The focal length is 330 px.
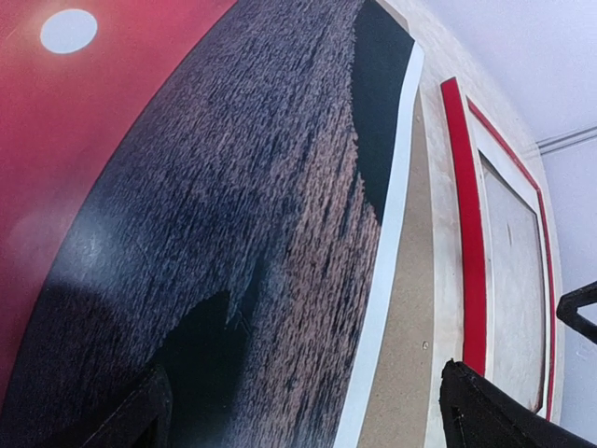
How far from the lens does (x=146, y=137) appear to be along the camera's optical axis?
0.113 metres

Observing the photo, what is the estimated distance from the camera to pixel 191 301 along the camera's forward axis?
111mm

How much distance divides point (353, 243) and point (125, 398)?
0.412 feet

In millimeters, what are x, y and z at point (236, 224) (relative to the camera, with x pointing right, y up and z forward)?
(-25, 0, 129)

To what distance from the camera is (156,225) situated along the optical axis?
0.109 meters

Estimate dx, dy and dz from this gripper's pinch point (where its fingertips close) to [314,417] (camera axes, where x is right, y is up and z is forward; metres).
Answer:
(0.006, -0.035, 0.035)

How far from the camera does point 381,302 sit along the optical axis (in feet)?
0.557

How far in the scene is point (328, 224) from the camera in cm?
15.9

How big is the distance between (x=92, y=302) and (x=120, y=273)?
14 mm

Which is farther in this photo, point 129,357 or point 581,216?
point 581,216

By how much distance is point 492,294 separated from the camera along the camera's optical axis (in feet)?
0.760

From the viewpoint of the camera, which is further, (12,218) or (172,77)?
(172,77)

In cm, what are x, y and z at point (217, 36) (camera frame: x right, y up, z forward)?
(-4.0, 9.3, 14.2)

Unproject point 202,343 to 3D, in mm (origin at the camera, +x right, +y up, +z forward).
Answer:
(-35, -43, 110)

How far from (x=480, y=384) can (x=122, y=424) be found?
0.311 feet

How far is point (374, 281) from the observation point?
0.555 feet

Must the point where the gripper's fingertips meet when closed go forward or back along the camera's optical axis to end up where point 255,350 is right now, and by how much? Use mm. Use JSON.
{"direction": "forward", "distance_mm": 27}

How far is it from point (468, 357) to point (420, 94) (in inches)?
8.93

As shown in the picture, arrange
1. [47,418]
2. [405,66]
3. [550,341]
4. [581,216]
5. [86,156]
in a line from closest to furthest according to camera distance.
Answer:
[47,418], [86,156], [405,66], [550,341], [581,216]

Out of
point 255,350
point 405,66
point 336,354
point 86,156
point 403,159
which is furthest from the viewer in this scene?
point 405,66

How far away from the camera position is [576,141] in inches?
24.49

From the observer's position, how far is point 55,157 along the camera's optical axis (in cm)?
9.0

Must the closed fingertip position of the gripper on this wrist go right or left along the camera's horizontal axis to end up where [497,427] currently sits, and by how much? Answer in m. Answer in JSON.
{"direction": "right", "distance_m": 0.046}

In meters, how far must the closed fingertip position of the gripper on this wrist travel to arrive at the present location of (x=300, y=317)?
0.044

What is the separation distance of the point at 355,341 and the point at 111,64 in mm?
166

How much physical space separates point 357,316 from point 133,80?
14.7 centimetres

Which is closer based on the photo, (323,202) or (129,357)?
(129,357)
